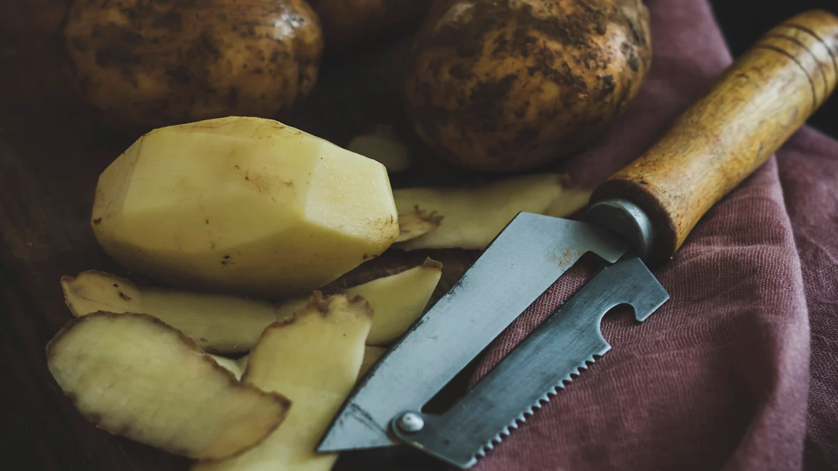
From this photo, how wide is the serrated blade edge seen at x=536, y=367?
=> 0.016 m
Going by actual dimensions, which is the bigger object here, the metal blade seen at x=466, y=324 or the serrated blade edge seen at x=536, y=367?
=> the metal blade
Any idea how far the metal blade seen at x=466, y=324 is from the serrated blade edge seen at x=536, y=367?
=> 0.023 m
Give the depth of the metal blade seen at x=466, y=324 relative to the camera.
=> 0.291 m
